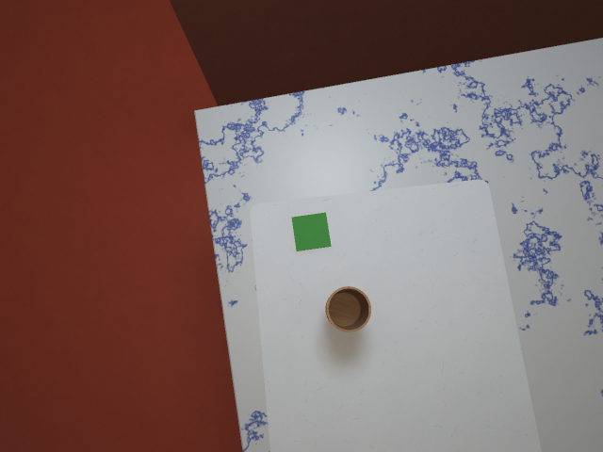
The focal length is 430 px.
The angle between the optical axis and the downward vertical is 11 deg.
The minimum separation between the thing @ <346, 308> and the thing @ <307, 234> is 6.3 centimeters.
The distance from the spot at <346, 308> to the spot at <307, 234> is 11.5 centimeters.
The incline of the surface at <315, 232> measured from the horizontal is 0 deg.
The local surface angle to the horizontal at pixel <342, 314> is 0 deg.
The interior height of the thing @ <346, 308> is 7.9 centimeters.
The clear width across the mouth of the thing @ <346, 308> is 4.8 centimeters.
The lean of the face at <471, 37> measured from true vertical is 0 deg.
